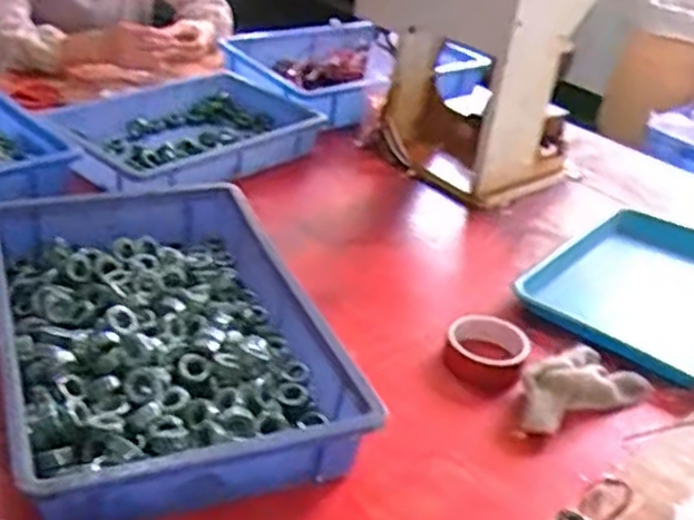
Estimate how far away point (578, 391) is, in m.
0.77
